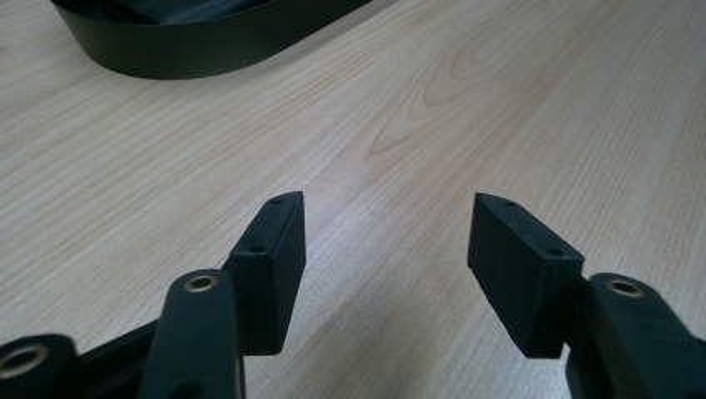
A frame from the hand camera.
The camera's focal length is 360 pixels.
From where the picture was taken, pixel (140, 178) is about 15.6 cm away.
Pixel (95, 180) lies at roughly 15.5 cm from the camera.
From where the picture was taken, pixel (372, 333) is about 11.9 cm away.
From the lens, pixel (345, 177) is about 15.9 cm away.
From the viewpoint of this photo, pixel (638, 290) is 6.4 cm away.
